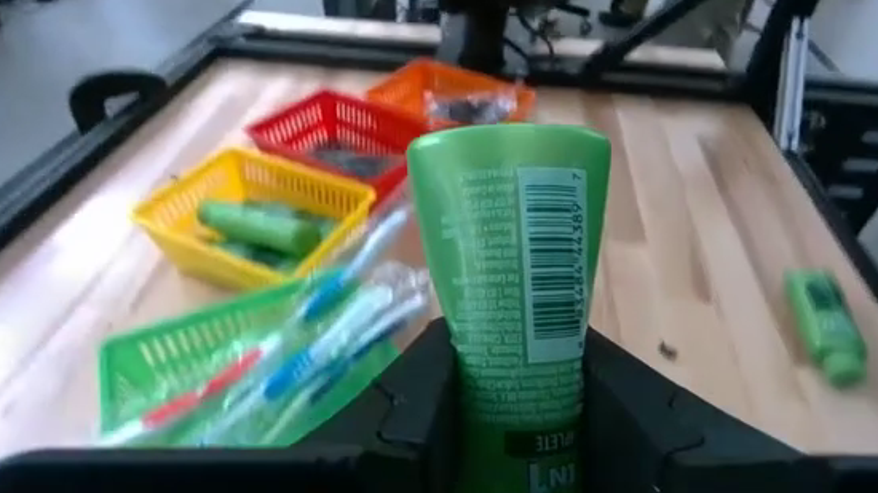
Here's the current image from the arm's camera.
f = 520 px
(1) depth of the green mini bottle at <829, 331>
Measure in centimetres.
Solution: 37.8 cm
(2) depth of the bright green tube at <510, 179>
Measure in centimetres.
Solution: 8.2 cm
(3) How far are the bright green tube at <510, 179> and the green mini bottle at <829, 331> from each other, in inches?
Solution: 15.8 in
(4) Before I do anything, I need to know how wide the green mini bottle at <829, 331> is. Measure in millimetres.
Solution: 39 mm
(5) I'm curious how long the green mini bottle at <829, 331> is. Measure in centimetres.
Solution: 9.9 cm
